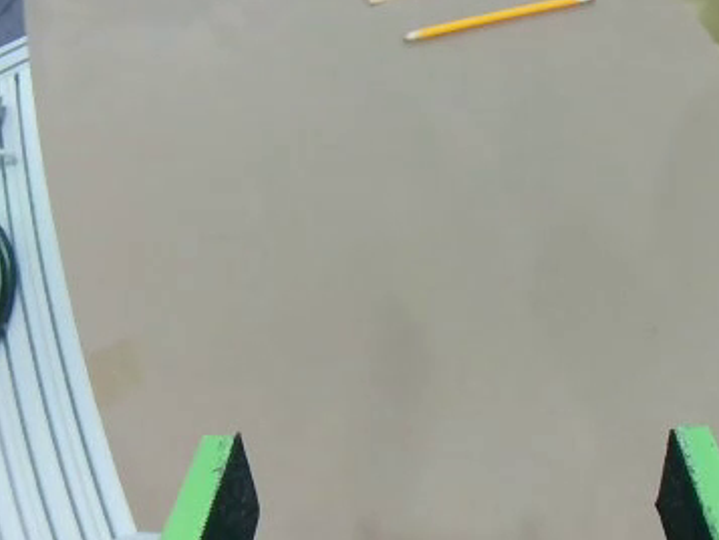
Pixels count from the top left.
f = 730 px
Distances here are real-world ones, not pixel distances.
> If I drew a straight line from the spot at pixel [254, 254] to the spot at pixel [3, 341], how long would it be?
About 32.8cm
> Judging from the image, how far is the spot at pixel [25, 65] from the spot at pixel [498, 182]?
About 60.7cm
> Assess if the spot at pixel [703, 140] is at a larger distance from the camera than the spot at pixel [25, 65].
No
> Can you tell me whether the spot at pixel [196, 426] or the spot at pixel [617, 57] is closer to the camera?
The spot at pixel [196, 426]
> I need to know: is the spot at pixel [254, 254] nearer the camera than the spot at pixel [3, 341] is?
Yes
> How far is the spot at pixel [617, 57] located from the spot at pixel [703, 140]?
About 10.6cm
> does the camera sit more than 90cm from the spot at pixel [498, 182]
No
